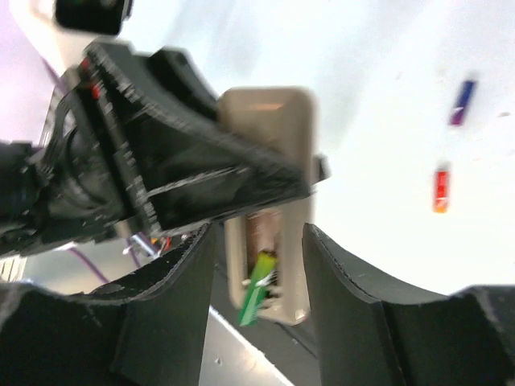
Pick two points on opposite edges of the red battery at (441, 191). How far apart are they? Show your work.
Physical size ≈ 4.7 cm
Edge pixels: (441, 167), (441, 212)
Size in pixels = 212 - 167 = 45 px
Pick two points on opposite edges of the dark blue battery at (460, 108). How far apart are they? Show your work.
Physical size ≈ 4.3 cm
Edge pixels: (455, 125), (470, 80)
Size in pixels = √((470 - 455)² + (125 - 80)²) = 47 px
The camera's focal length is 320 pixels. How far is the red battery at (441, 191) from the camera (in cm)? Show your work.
Depth = focal length × physical size / size in pixels = 320 × 4.7 / 45 = 33.4 cm
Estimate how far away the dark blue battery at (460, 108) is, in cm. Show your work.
Depth = focal length × physical size / size in pixels = 320 × 4.3 / 47 = 29.3 cm
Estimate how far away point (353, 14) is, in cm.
34.4
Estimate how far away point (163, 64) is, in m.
0.182
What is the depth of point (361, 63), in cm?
34.7
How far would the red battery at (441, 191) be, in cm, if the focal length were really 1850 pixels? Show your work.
Depth = focal length × physical size / size in pixels = 1850 × 4.7 / 45 = 193.2 cm
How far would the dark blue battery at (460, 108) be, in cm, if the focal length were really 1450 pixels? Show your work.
Depth = focal length × physical size / size in pixels = 1450 × 4.3 / 47 = 132.7 cm
